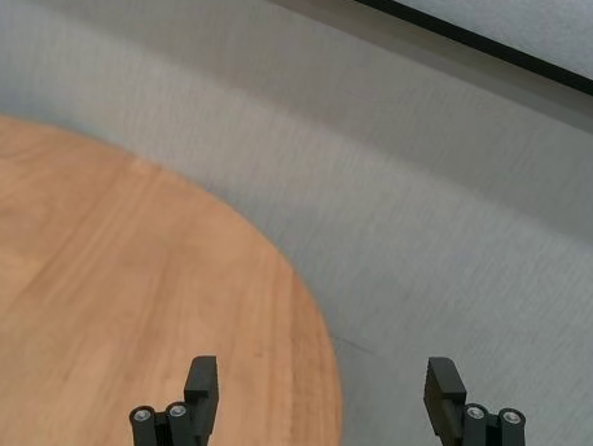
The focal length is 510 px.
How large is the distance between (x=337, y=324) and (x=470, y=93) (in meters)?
0.299

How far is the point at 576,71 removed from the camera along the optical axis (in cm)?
44.3

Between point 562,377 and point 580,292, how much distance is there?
0.109 metres

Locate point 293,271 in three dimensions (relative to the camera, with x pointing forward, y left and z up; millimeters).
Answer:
(491, 3, -47)

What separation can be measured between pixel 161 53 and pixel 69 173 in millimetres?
159

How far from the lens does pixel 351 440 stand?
675 mm

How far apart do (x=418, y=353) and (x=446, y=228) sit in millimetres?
161

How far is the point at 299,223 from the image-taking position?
0.579 metres

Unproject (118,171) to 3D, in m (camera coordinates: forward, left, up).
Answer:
(0.547, 0.191, 0.055)

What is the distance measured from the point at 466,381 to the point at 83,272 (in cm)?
44.8

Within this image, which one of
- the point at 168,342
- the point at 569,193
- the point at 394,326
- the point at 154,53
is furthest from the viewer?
the point at 394,326

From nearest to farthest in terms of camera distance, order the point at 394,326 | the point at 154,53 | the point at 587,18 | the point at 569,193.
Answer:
1. the point at 587,18
2. the point at 569,193
3. the point at 154,53
4. the point at 394,326

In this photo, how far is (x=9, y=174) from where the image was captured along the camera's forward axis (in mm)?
469

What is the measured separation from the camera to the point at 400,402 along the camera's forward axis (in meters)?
0.634

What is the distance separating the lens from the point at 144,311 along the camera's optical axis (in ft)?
1.220

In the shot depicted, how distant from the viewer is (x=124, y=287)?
388 mm

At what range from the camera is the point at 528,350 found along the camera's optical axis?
0.566m

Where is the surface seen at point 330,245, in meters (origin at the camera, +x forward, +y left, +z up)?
(0.580, -0.039, -0.026)

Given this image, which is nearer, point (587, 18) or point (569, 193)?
point (587, 18)

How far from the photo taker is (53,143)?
552mm

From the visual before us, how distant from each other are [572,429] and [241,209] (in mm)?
462

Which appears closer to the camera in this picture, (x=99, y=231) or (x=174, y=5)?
(x=99, y=231)

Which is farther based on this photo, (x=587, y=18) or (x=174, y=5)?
(x=174, y=5)
